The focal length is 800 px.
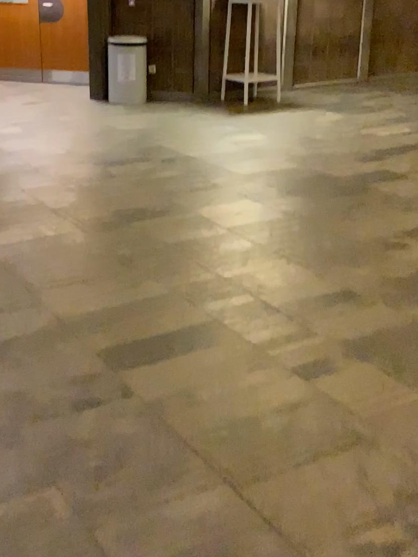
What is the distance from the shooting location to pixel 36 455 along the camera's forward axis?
8.35 ft

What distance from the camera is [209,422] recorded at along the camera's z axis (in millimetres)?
2763

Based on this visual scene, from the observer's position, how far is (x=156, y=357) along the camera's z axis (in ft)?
10.4

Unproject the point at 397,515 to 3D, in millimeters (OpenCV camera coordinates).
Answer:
(527, 665, 2354)

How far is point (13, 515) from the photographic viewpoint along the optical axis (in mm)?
2279

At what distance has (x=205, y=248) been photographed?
4326 millimetres

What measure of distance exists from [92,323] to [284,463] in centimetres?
120

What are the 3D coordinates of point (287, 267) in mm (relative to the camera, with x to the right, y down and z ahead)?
(401, -56, 4101)

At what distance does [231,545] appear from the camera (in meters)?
2.21

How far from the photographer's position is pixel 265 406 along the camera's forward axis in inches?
113

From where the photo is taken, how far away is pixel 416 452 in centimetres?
265

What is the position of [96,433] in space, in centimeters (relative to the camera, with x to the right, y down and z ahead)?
(-37, 51, 267)

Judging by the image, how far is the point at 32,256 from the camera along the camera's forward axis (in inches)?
163

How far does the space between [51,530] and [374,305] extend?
6.46ft
